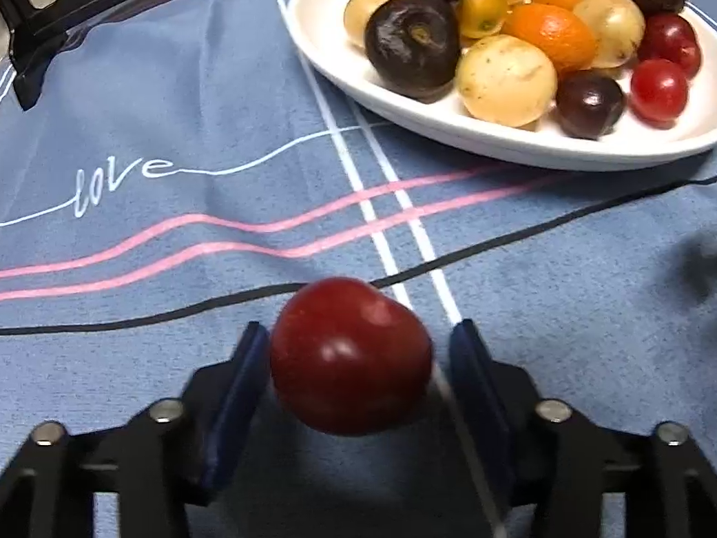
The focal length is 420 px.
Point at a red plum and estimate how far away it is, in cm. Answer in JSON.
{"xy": [350, 356], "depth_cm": 8.8}
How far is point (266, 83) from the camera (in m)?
0.206
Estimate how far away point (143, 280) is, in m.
0.143
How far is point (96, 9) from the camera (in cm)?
30.6
